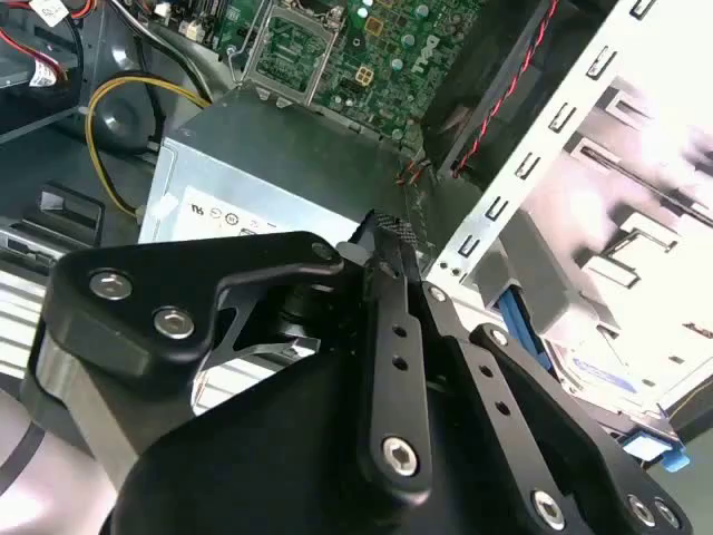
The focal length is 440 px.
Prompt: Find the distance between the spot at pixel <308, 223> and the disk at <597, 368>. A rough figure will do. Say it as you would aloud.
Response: ten inches

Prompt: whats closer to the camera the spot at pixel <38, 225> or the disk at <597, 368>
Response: the spot at pixel <38, 225>

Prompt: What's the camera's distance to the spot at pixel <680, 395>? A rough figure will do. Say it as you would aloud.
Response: nineteen inches

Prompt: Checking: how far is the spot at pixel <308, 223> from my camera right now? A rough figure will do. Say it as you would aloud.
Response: nine inches

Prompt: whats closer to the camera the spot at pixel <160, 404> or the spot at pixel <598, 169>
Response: the spot at pixel <160, 404>

